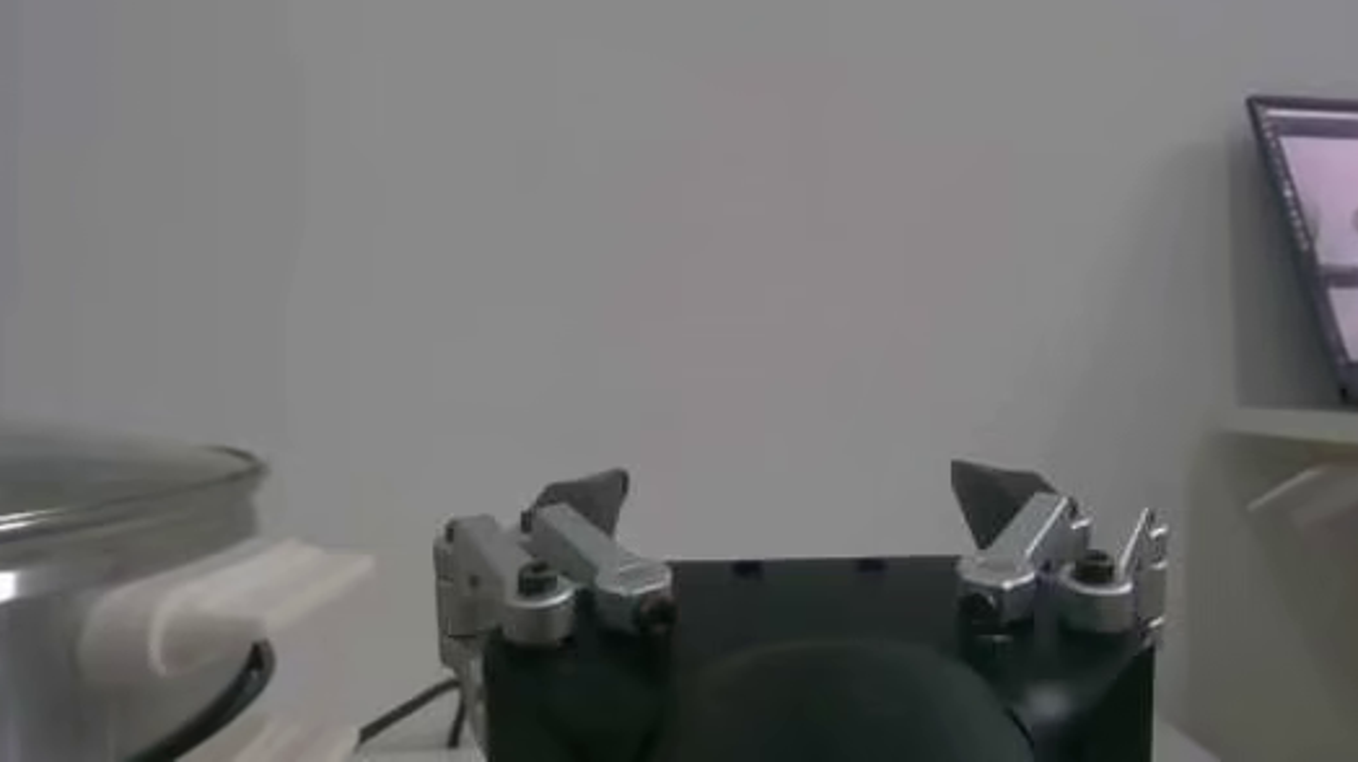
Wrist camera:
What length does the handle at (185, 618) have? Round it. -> 3 inches
